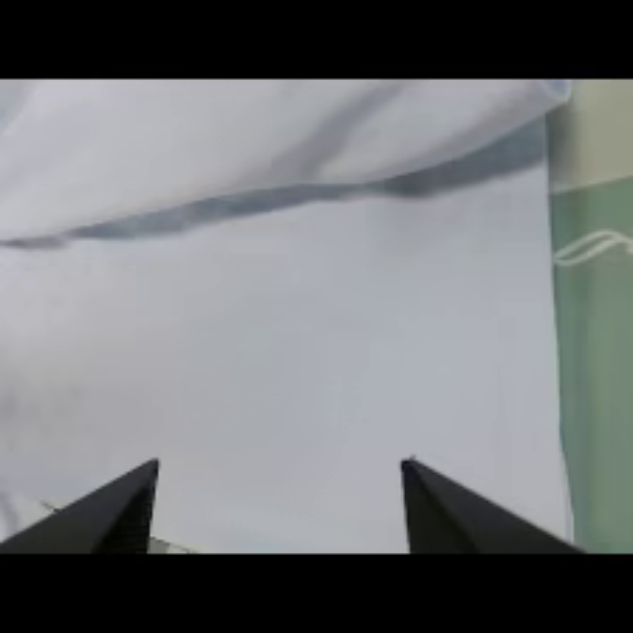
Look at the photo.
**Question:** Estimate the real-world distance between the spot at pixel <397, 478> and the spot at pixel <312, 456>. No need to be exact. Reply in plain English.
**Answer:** The distance from the spot at pixel <397, 478> to the spot at pixel <312, 456> is 47 mm.

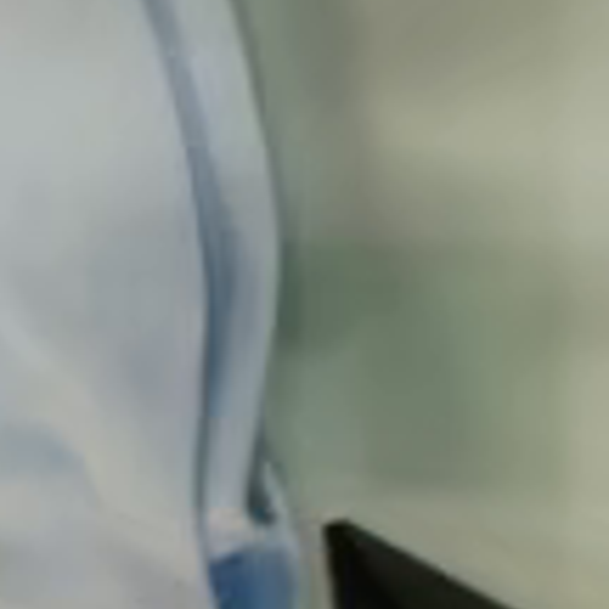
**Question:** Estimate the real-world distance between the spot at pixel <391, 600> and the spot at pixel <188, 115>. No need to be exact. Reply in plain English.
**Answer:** The distance from the spot at pixel <391, 600> to the spot at pixel <188, 115> is 69 mm.

